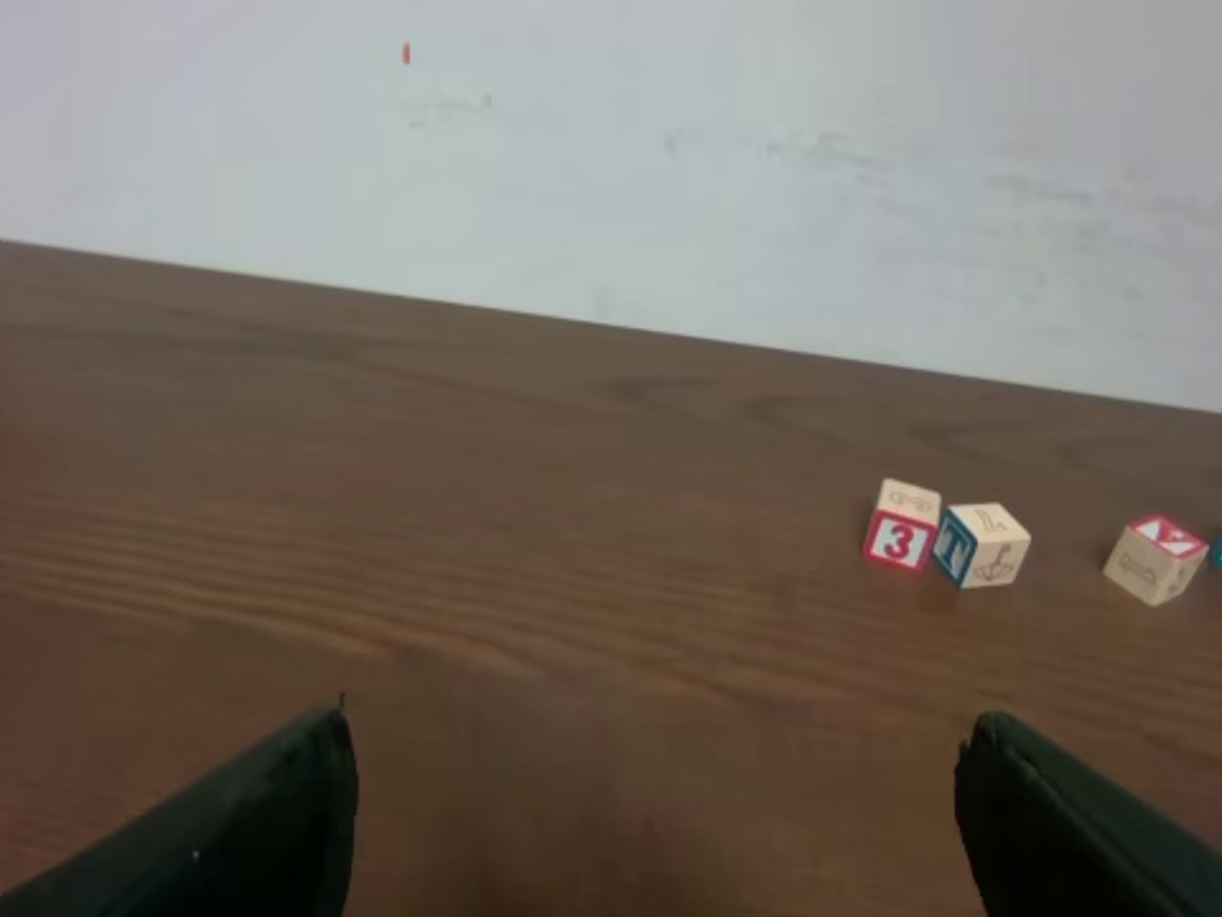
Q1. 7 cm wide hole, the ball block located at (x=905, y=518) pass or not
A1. Yes.

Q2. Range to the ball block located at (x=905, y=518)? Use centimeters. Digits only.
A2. 39.0

